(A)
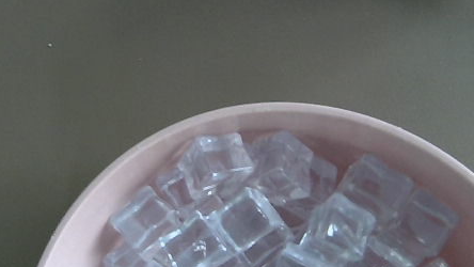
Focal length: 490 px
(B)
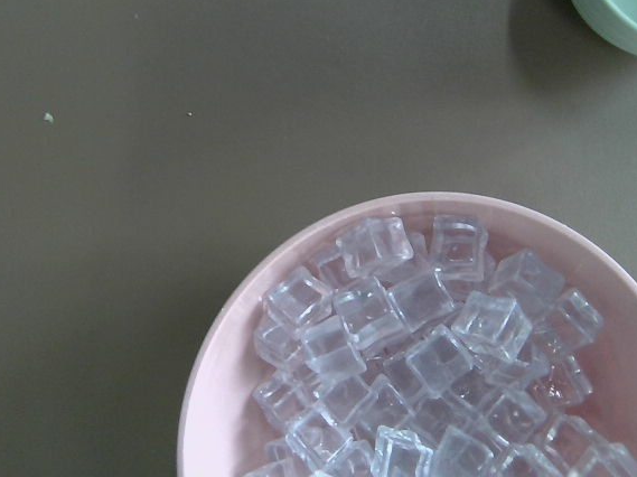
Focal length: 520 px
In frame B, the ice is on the right.
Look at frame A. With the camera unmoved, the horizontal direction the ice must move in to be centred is right.
